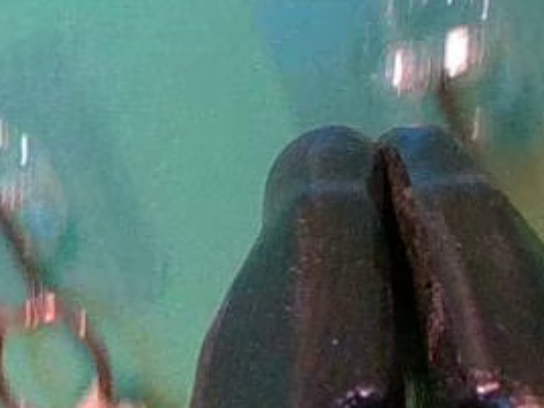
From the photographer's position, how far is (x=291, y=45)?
128 mm

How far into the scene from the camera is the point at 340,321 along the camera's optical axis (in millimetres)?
66

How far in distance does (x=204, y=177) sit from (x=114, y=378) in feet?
0.16

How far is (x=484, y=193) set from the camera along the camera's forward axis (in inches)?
3.11

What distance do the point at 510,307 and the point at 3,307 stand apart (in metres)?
0.12

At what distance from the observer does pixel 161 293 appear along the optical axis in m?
0.15

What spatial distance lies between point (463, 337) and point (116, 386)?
112 mm

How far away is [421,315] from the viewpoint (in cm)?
7.1

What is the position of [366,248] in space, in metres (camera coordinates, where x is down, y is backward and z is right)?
(0.004, -0.074, 0.008)

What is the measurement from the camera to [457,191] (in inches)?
3.08

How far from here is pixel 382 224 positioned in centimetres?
7.9

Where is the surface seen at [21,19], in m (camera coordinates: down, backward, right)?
(-0.032, -0.140, -0.043)

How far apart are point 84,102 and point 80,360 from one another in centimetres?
5.3

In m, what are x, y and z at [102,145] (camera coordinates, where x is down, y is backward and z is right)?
(-0.011, -0.145, -0.029)

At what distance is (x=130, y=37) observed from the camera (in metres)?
0.14

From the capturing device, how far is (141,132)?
14.2cm
